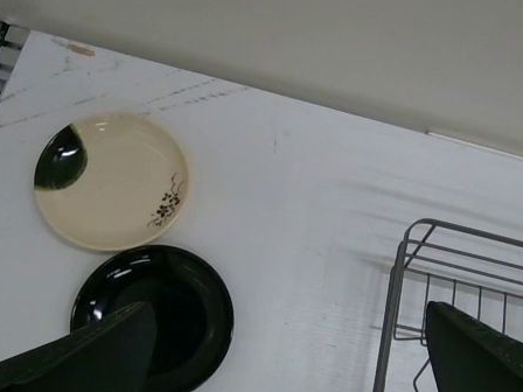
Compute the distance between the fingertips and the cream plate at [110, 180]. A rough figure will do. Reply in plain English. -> About 39 centimetres from the cream plate.
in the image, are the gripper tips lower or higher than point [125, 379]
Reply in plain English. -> The gripper tips are higher in the image.
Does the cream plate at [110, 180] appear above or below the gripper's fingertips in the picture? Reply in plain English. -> In the picture, the cream plate at [110, 180] is above the gripper's fingertips.
